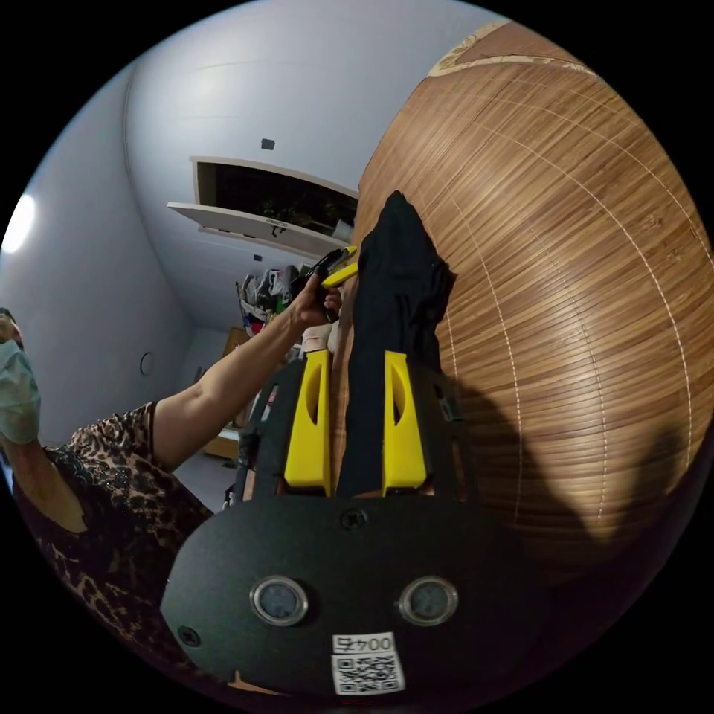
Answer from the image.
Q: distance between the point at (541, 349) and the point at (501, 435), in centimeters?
8 centimeters

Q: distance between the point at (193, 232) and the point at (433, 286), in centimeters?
345 centimeters

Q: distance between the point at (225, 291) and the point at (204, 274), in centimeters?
54 centimeters

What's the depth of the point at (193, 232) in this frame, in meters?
2.01 meters

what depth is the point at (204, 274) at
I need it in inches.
112 inches

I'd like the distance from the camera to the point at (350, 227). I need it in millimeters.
3041 millimeters

